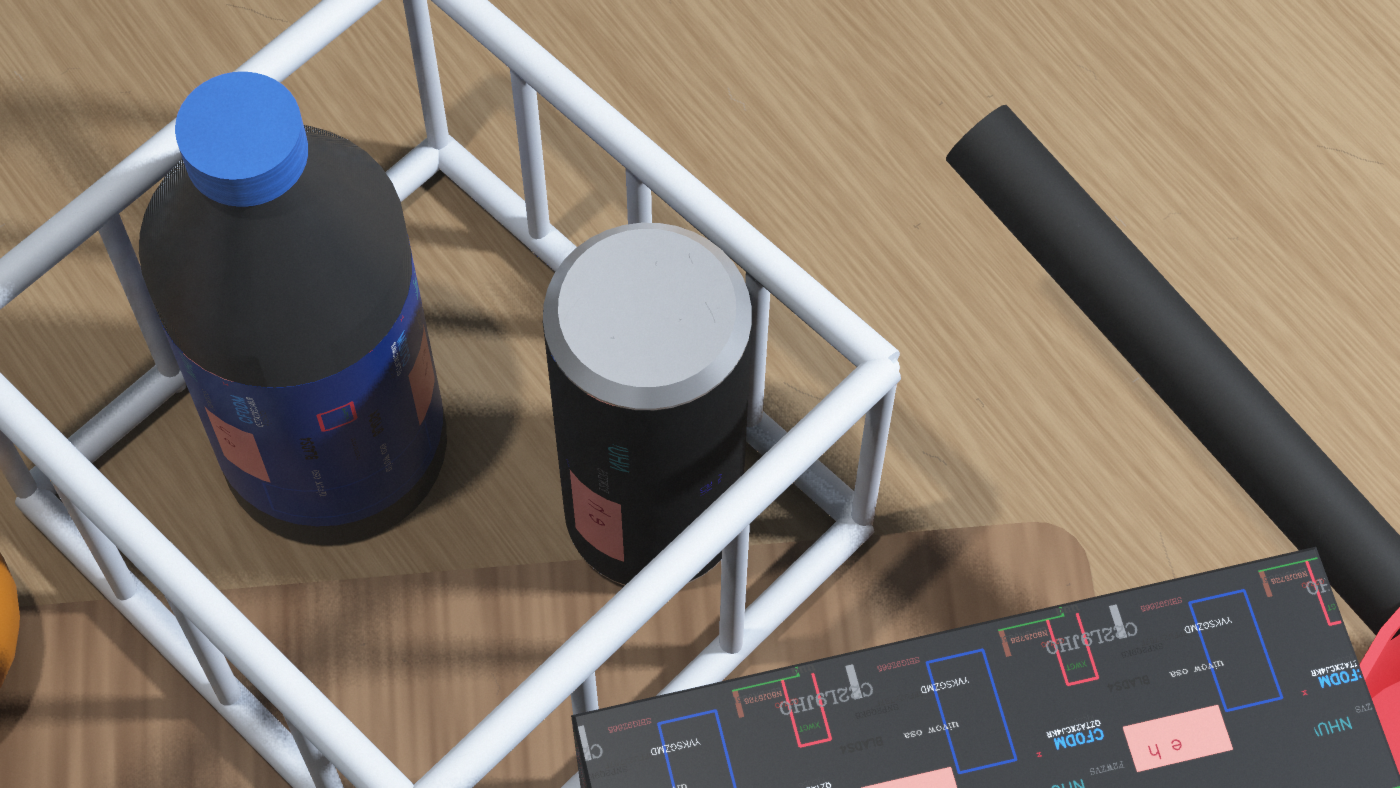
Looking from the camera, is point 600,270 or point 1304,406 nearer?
point 600,270

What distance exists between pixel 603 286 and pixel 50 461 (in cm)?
14.6

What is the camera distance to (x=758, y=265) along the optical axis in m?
0.673

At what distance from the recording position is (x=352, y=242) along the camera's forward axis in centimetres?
64.4

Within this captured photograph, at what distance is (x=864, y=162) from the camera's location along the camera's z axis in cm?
82.2

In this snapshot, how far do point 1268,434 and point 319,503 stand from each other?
0.266 metres

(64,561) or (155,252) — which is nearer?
(155,252)

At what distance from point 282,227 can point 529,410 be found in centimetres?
16.9

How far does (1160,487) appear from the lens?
774 mm

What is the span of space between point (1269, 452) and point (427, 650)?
24.9cm

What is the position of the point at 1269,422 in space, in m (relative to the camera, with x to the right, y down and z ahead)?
(0.148, 0.007, 0.667)

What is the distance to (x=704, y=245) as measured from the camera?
65.5 cm

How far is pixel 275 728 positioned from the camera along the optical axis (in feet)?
2.386

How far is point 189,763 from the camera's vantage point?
0.734 m

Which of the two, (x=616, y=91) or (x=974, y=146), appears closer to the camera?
(x=974, y=146)

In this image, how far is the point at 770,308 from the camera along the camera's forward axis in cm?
79.9

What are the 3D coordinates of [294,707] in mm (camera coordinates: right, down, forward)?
(-98, 76, 621)

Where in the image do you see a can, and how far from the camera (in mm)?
(646, 388), 638 mm
